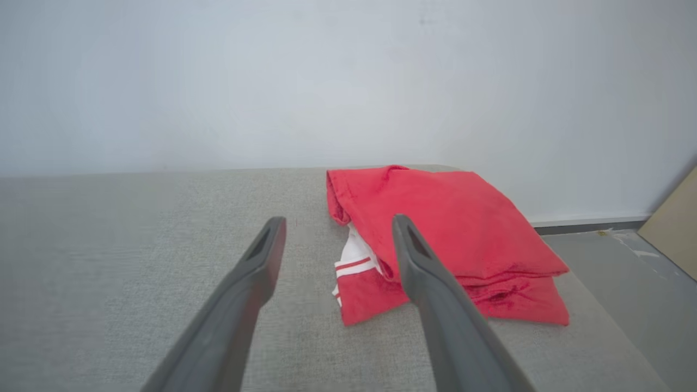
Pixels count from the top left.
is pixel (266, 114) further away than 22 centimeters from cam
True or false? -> True
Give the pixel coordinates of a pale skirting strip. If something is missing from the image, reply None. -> (588, 219)
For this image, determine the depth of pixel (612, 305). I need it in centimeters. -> 64.4 centimeters
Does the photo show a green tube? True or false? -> False
